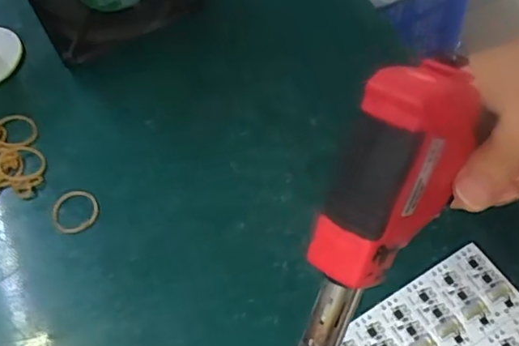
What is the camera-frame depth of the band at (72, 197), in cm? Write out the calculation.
Edges: (51, 212), (100, 212)
Physical size across the view: about 3.1 cm
Apparent size = 100 - 51 = 49 px
Focal length: about 560 px
Distance = focal length * physical size / apparent size = 560 * 3.1 / 49 = 35.4 cm
